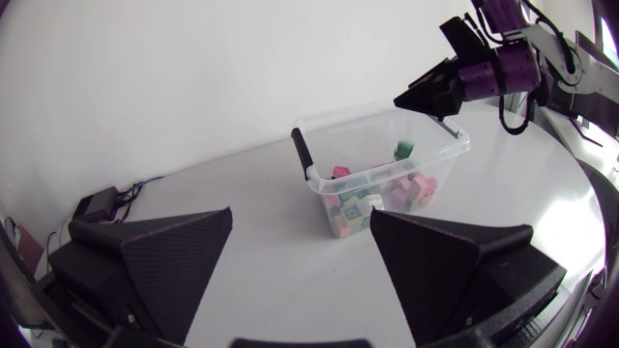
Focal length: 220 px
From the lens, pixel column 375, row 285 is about 30.5 cm away.
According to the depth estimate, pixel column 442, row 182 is 36.2 cm from the camera.
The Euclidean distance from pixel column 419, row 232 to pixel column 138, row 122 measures 71.7 cm.
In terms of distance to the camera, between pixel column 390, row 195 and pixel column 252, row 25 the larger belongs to pixel column 252, row 25.
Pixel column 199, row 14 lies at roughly 42.3 cm from the camera.
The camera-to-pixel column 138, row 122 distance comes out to 52.8 cm.
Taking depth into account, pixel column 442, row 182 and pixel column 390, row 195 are 13.4 cm apart.
